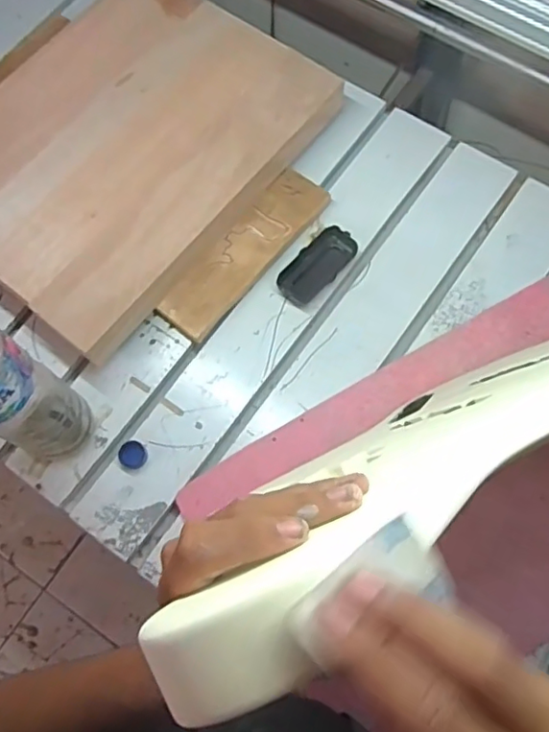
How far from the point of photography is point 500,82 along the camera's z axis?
933mm

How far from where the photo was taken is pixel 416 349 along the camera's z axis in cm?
71.6

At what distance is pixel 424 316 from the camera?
739 millimetres

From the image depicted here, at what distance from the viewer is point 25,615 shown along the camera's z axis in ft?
4.499

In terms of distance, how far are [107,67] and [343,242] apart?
386 mm

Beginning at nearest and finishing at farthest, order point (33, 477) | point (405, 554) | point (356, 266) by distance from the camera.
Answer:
point (405, 554) → point (33, 477) → point (356, 266)

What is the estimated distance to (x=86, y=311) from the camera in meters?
0.681

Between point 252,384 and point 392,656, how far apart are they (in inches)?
20.94

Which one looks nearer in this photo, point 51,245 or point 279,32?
point 51,245

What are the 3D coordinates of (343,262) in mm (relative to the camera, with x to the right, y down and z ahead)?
(87, -130, 757)

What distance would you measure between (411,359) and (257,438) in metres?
0.205

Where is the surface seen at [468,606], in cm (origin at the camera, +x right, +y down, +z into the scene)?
(19.8, 24.6, 59.5)

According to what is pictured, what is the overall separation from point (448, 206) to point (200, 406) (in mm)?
418

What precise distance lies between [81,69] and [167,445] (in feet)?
1.681

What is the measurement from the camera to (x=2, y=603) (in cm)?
138.2

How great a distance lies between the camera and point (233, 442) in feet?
2.275

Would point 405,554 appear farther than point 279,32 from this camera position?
No

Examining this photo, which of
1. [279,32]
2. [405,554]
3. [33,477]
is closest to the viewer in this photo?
[405,554]

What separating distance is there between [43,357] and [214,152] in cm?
33.2

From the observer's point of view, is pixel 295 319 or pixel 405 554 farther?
pixel 295 319

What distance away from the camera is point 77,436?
0.669 m

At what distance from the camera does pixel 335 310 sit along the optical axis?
74.7cm

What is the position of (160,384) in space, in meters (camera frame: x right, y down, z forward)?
(-0.138, 0.023, 0.722)
